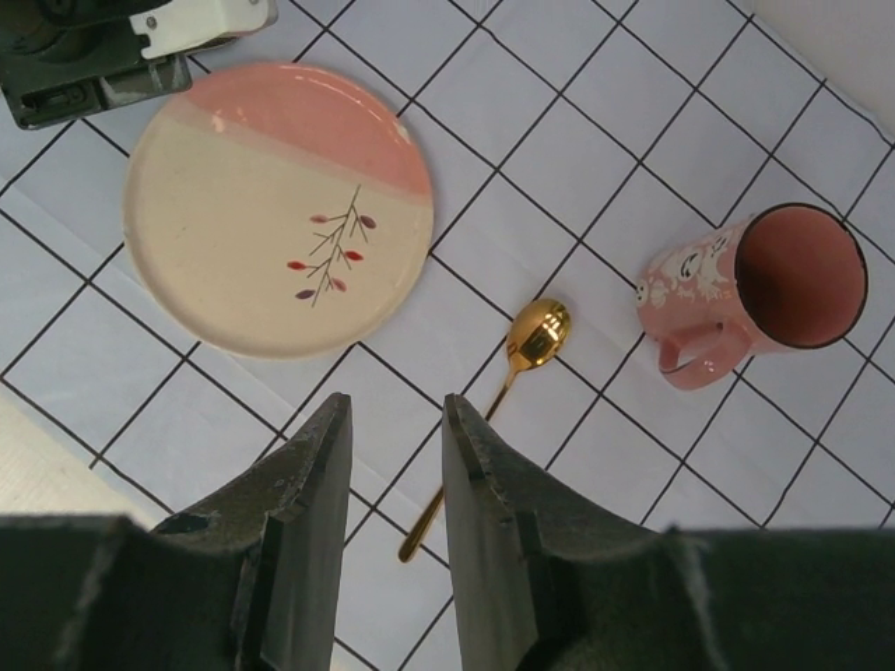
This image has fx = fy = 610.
Input: How far away from the fingertips is the plate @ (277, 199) (centimeters)?
Output: 30.4
Input: Determine whether the spoon @ (540, 327) is within 10 centimeters of the end-effector fingertips. Return a boolean.
Output: False
